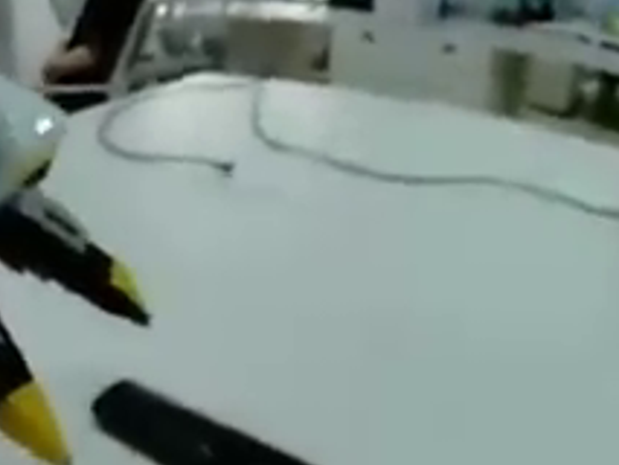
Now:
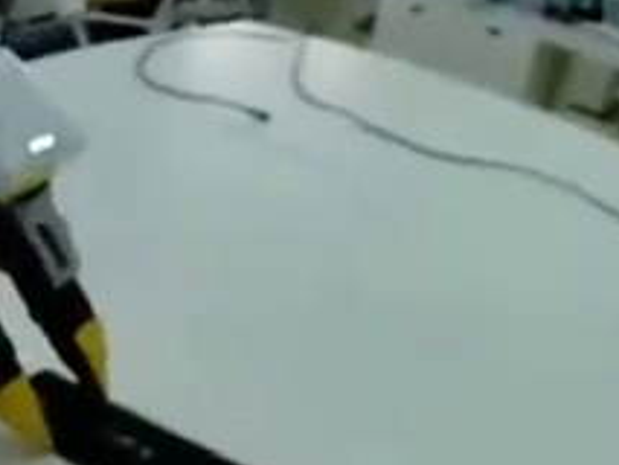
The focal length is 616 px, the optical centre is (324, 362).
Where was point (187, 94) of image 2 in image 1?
[151, 156]
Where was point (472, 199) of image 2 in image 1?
[443, 216]
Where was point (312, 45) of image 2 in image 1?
[270, 87]
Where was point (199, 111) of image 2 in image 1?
[165, 171]
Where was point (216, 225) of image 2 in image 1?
[197, 278]
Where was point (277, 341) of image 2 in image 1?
[268, 382]
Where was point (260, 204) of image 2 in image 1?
[236, 252]
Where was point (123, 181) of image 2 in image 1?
hidden
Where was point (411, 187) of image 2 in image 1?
[382, 214]
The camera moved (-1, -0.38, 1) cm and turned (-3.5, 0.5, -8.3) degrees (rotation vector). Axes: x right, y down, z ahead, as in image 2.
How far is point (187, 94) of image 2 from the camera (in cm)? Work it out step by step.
Match in image 1: (151, 156)
Lens distortion: too large to triangulate
Estimated depth ≈ 74.7 cm
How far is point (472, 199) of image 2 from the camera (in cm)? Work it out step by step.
Match in image 1: (443, 216)
Lens distortion: too large to triangulate
Estimated depth ≈ 61.6 cm
